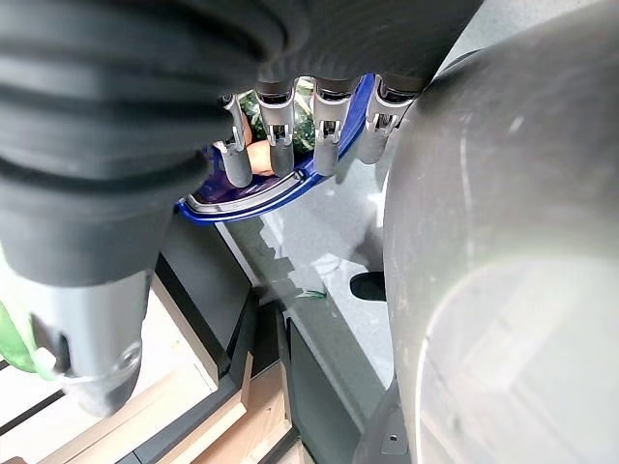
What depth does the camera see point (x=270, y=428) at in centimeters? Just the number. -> 40.9
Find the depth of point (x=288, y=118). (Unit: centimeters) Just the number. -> 14.2
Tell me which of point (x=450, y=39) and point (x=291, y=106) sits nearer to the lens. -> point (x=450, y=39)
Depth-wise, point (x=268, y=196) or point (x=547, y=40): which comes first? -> point (x=547, y=40)
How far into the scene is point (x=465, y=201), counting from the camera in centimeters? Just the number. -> 7.9
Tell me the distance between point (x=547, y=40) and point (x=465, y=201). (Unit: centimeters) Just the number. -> 5.0
